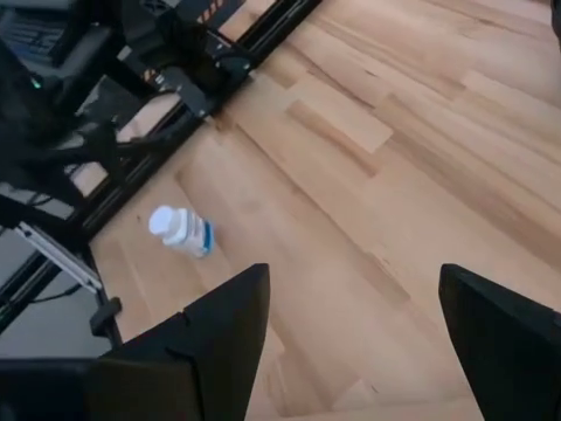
Input: For the white cap at <160, 218> to stay on its side of the gripper but get farther away, must it move left or right in the camera's view?
Output: Left.
Input: To slide the white bottle at <184, 232> away from the centre of the photo, which side of it should you push on, left or right?
Output: Right.
Input: Is the white bottle at <184, 232> farther from the left or right edge of the photo?
Output: Right.
